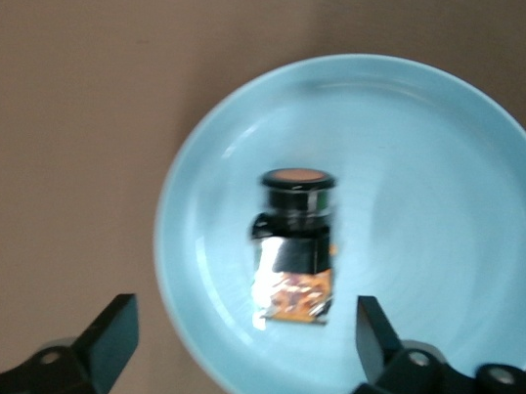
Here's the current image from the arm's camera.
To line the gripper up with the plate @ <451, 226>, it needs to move 4 inches right.
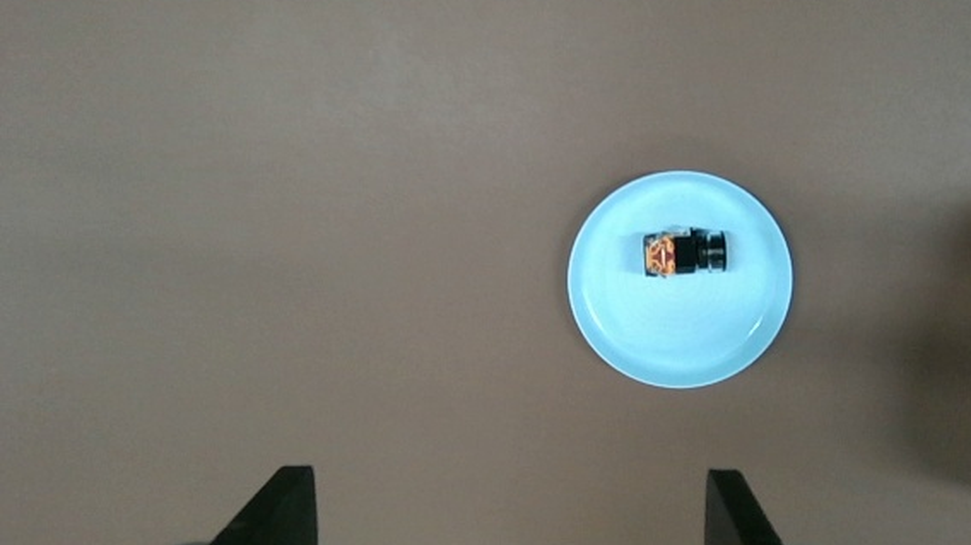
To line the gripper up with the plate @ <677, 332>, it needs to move 5 inches right.
